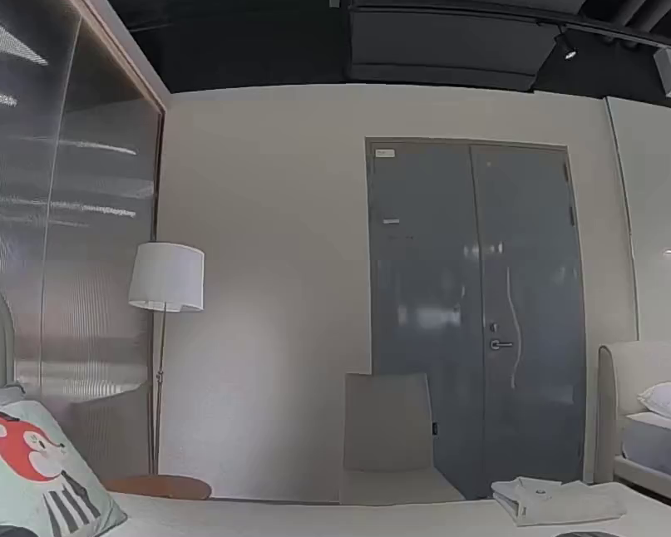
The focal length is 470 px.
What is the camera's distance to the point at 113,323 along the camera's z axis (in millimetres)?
2254

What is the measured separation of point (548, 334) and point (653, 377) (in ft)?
2.55

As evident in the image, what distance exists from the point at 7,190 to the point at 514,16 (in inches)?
103.26

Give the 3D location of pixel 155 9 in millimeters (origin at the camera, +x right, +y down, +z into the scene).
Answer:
(-1397, -2129, 3297)

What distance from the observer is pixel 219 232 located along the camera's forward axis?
9.660 ft

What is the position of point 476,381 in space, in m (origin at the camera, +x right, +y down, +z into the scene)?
(0.883, 0.687, 2.813)

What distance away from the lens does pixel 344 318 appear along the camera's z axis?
285.3cm

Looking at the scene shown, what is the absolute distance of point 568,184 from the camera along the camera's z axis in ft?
9.94

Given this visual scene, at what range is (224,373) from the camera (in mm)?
2766

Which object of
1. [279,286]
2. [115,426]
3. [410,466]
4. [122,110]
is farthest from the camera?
[279,286]

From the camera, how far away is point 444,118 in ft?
10.16

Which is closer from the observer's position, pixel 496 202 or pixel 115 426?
pixel 115 426

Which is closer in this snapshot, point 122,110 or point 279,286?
point 122,110

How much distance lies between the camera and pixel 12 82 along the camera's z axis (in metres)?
1.42

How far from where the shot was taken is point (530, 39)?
2.58m

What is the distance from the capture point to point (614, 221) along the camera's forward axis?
2.98 metres

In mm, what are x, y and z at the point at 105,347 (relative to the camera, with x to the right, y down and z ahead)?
(-1140, 377, 2136)

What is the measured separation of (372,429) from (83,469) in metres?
1.22

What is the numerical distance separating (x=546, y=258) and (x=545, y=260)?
0.02 metres

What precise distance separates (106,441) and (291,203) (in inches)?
70.47

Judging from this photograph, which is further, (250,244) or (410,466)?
(250,244)

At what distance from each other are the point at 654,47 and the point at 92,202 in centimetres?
438.1

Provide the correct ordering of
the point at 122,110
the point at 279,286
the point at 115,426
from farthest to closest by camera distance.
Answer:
the point at 279,286
the point at 122,110
the point at 115,426
